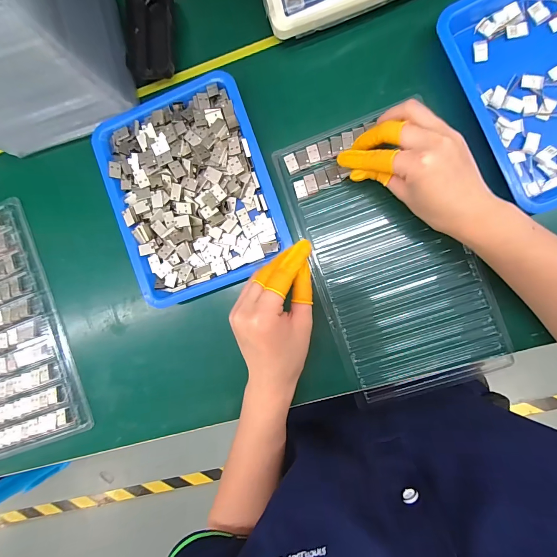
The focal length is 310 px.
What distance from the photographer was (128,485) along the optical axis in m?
1.24

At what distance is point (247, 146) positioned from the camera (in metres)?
0.32

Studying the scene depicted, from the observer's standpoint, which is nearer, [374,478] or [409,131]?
[374,478]

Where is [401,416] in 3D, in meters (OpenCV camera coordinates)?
(0.115, 0.130, 0.290)

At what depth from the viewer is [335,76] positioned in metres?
0.34

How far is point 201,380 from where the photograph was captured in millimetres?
364

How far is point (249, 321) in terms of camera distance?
24.8 centimetres

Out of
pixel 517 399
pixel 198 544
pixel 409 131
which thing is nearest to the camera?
pixel 409 131

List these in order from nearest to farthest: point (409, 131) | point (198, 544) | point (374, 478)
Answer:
point (374, 478) → point (409, 131) → point (198, 544)

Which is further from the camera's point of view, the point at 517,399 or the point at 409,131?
the point at 517,399

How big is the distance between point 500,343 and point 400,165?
0.681ft

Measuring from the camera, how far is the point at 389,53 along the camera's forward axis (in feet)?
1.06

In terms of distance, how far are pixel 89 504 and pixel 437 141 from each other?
5.365 feet

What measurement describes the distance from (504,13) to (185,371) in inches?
19.89

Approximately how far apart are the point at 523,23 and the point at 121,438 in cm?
62.1

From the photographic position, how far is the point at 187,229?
0.34 m

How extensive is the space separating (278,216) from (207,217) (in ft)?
0.26

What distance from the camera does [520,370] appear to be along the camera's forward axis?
3.303 feet

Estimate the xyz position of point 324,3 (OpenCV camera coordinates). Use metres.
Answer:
(0.045, -0.269, 0.303)

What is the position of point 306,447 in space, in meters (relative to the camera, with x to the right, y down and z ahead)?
(0.026, 0.160, 0.293)

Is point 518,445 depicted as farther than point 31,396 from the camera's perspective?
No

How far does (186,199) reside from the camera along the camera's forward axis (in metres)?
0.33

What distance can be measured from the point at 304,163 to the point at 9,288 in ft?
1.28
